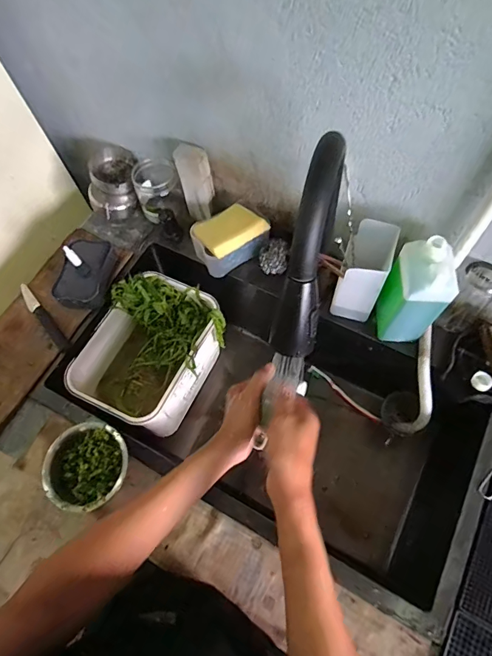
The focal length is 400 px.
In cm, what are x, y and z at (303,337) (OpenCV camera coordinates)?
(6.2, 1.0, 43.8)

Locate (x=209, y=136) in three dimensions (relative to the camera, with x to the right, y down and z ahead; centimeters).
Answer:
(-6.3, -32.7, 69.0)

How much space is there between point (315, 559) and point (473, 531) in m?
0.318

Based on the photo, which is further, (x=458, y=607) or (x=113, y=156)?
(x=113, y=156)

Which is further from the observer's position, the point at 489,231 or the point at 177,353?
the point at 177,353

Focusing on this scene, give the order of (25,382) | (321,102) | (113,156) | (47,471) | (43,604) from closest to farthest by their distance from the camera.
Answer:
(43,604)
(321,102)
(47,471)
(25,382)
(113,156)

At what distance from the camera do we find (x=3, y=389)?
70.4 cm

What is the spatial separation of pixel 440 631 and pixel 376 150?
65.3cm

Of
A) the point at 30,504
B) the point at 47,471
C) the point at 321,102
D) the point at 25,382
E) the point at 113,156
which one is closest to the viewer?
the point at 321,102

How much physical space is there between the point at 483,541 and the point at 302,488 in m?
0.337

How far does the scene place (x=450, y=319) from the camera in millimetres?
668

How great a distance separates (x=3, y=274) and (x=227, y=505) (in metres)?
0.708

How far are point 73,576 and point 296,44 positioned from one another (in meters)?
0.643

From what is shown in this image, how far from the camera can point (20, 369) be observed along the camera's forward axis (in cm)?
72.3

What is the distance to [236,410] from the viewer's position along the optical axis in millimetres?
545

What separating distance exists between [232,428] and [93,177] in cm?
59.1

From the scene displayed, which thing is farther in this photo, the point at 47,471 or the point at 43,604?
the point at 47,471

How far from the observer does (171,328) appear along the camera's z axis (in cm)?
83.7

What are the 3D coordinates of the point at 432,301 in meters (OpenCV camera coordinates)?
(0.269, -0.038, 0.580)

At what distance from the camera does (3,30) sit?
749 millimetres

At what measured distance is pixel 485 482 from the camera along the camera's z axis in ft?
1.997

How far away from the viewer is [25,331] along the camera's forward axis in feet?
2.464

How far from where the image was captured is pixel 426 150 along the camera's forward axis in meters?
0.519
